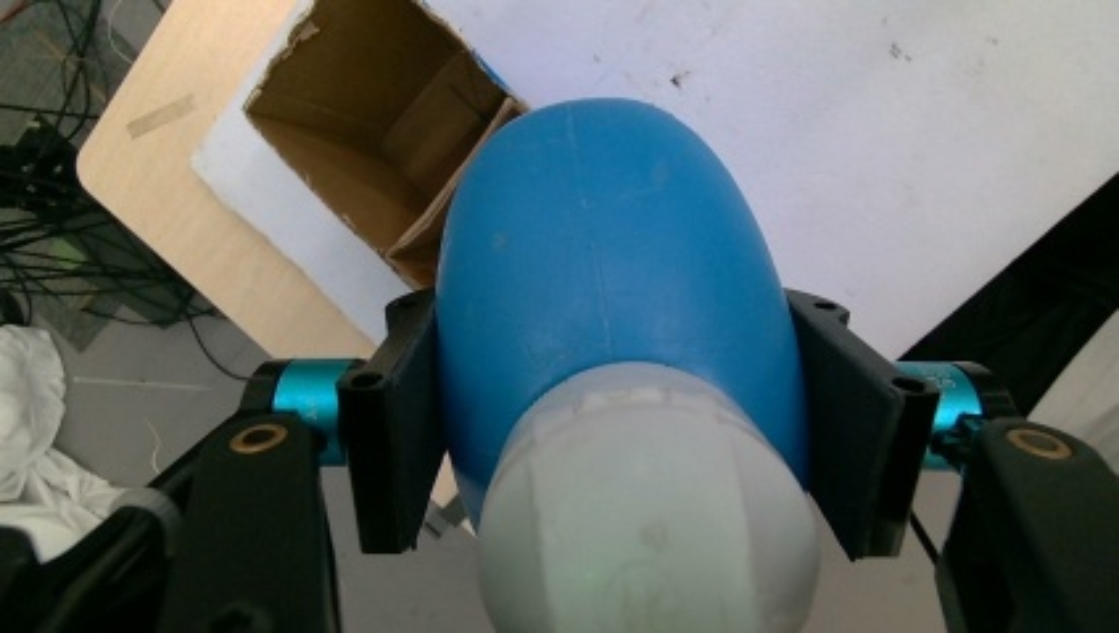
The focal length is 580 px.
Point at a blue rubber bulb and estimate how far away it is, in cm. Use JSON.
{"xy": [608, 265], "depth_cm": 8.5}
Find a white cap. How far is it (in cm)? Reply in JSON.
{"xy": [647, 534], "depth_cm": 5.6}
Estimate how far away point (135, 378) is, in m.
1.335
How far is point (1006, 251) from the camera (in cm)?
39.8
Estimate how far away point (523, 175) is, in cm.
9.5
